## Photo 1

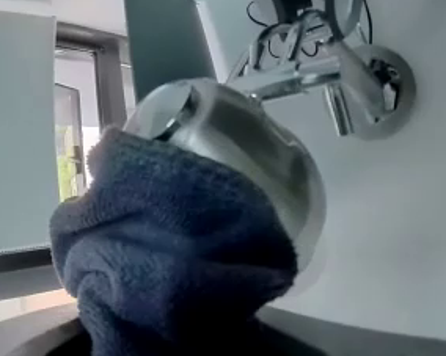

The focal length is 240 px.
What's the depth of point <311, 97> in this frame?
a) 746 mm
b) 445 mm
b) 445 mm
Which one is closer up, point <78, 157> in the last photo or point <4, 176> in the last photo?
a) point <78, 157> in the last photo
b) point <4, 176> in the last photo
b) point <4, 176> in the last photo
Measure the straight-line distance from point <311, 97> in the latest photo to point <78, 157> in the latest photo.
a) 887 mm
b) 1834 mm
a) 887 mm
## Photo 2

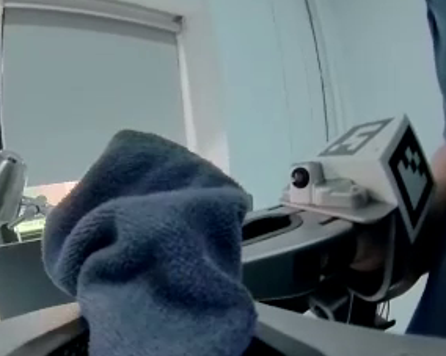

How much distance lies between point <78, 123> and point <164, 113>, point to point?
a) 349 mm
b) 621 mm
a) 349 mm
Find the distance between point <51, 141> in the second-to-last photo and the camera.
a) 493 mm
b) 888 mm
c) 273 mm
a) 493 mm
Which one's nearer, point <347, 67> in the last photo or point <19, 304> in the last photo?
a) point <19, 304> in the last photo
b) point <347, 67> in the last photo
a) point <19, 304> in the last photo
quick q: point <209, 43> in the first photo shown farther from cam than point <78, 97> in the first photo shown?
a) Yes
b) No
b) No
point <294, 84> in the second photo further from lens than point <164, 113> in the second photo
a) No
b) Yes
b) Yes
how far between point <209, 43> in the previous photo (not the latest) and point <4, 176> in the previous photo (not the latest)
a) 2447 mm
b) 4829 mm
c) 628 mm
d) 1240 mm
c) 628 mm
